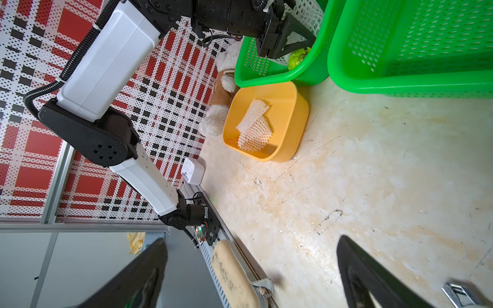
Q1. Where's the yellow tray seen at (x=281, y=146) relative to the claw, left or right?
A1. Horizontally, the yellow tray seen at (x=281, y=146) is offset from the gripper to the right.

Q2. In the direction the gripper is pointing, how far off is the yellow tray seen at (x=281, y=146) in centimeters?
A2. Along where the gripper points, the separation between its tips and the yellow tray seen at (x=281, y=146) is 23.0 centimeters.

Q3. The small green basket seen at (x=409, y=48): lateral and vertical shift needed to align the TCP in centimeters?
A3. To aim the arm at the small green basket seen at (x=409, y=48), jog it 23.6 centimeters right and 10.1 centimeters up.

Q4. How far in front of the tool tip does the small green basket seen at (x=409, y=48) sit along the gripper's pointing direction, ignoring sideways offset in centimeters?
A4. The forward offset of the small green basket seen at (x=409, y=48) from the gripper's fingertips along the gripper's pointing direction is 23.0 centimeters.

